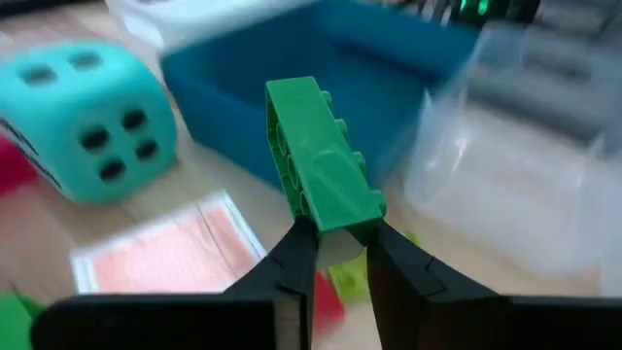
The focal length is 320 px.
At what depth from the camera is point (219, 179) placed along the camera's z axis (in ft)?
0.804

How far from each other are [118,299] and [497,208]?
267 millimetres

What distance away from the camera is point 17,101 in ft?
0.557

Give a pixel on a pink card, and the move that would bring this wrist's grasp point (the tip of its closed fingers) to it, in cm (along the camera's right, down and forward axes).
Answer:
[166, 254], offset (-9.2, 2.5, 6.8)

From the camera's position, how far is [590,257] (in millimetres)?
220

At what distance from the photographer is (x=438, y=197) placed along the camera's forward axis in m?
0.247

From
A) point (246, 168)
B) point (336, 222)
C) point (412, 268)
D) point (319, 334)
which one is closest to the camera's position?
point (412, 268)

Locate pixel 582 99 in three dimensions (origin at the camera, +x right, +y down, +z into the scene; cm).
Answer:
(25.7, -7.3, 29.8)

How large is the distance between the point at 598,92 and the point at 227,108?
332 mm

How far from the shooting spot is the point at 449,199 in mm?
246

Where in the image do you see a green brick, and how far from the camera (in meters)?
[316, 155], 0.103 meters

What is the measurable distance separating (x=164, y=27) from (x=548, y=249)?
1.121 feet

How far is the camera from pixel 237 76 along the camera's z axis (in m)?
0.310

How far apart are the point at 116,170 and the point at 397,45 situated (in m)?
0.320

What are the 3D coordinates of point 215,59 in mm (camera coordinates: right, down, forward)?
(-85, -103, 279)

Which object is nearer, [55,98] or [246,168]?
[55,98]

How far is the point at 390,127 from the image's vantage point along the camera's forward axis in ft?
1.014

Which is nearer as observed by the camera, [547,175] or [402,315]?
[402,315]

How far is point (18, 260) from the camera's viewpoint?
187 millimetres
